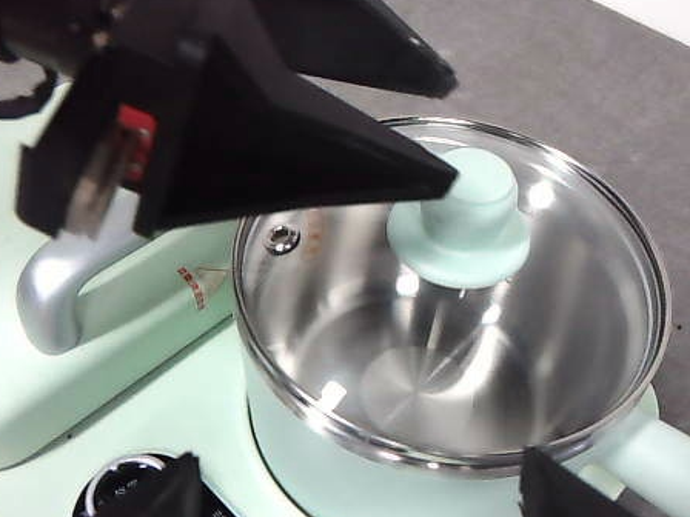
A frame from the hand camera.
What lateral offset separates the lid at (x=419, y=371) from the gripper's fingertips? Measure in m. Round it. right: 0.03 m
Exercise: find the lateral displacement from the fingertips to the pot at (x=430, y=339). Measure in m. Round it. right: 0.03 m
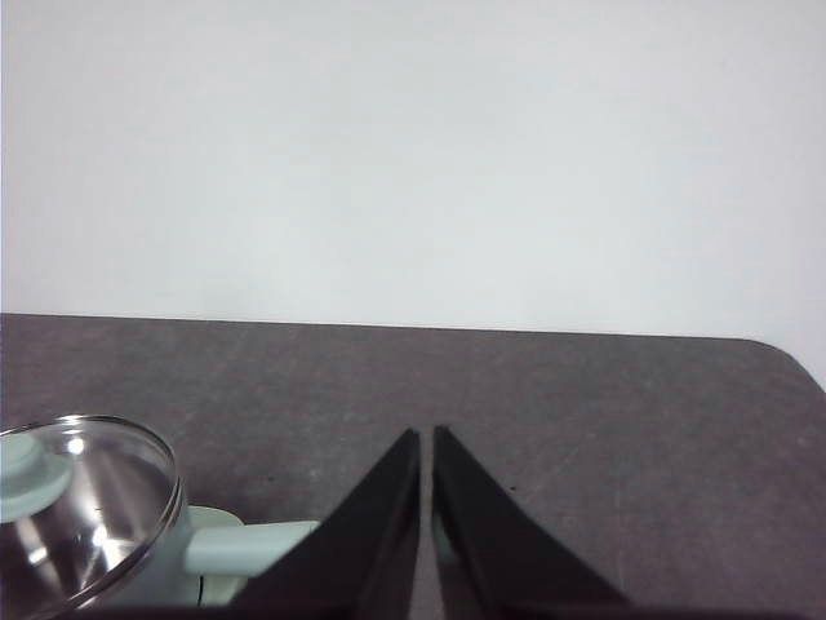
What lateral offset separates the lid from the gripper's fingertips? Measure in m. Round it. left: 0.21 m
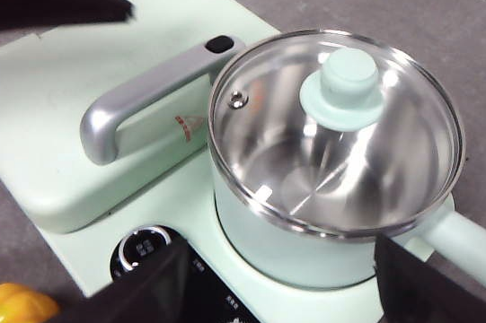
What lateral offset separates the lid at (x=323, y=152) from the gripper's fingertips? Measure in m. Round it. right: 0.03 m
